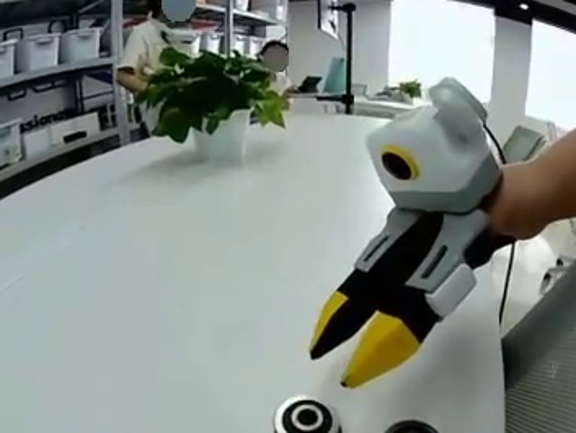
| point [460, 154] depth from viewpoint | 0.18 meters |
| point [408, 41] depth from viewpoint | 4.52 meters |
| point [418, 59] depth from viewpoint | 4.54 meters |
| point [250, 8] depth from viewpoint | 3.70 meters |
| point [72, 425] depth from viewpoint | 0.19 meters |
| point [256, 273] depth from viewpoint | 0.37 meters |
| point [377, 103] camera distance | 2.99 meters |
